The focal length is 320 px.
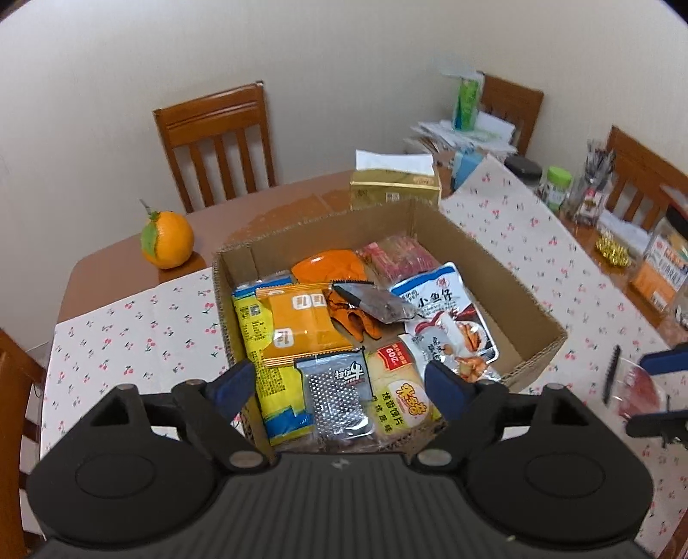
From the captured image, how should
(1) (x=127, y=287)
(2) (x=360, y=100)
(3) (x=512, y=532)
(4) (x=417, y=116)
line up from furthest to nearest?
(4) (x=417, y=116)
(2) (x=360, y=100)
(1) (x=127, y=287)
(3) (x=512, y=532)

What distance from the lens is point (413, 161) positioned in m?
0.483

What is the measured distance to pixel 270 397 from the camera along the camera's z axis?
9.49 inches

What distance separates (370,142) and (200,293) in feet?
3.746

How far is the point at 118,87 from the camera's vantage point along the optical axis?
70.9 cm

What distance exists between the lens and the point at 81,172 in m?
0.816

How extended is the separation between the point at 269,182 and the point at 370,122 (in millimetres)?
500

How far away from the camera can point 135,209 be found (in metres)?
1.018

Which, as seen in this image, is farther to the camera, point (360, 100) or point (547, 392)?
point (360, 100)

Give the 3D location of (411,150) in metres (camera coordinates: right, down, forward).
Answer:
(0.303, -0.590, 1.254)

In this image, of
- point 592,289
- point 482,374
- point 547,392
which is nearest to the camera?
point 547,392

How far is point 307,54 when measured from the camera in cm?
92.7

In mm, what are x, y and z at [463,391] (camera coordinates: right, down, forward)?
(44, 36, 105)

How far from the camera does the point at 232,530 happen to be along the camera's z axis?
39mm

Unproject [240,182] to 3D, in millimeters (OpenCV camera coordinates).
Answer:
(-369, -394, 1101)

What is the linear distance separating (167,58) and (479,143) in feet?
3.747

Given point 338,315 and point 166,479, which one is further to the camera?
point 338,315

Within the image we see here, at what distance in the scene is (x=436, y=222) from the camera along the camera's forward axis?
358mm

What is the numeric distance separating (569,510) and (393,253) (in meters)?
0.330

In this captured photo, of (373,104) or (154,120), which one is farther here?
(373,104)

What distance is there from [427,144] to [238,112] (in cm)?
73.5

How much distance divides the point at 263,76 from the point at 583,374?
119.4cm

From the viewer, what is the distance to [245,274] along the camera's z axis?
0.347 meters
